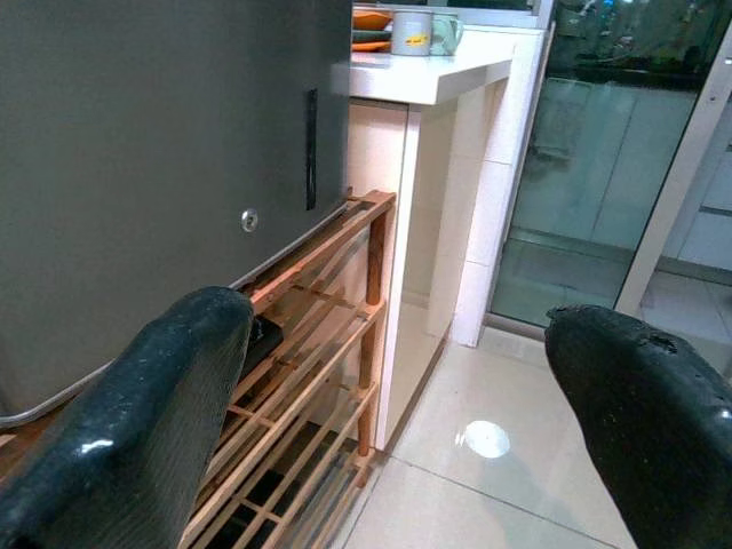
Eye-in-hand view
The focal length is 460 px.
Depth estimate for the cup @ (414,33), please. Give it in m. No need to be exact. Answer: ~0.91 m.
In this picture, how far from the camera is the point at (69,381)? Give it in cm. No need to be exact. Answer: ~28 cm.
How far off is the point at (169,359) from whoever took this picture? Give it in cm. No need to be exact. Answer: ~7 cm.
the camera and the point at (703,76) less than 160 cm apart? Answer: Yes.
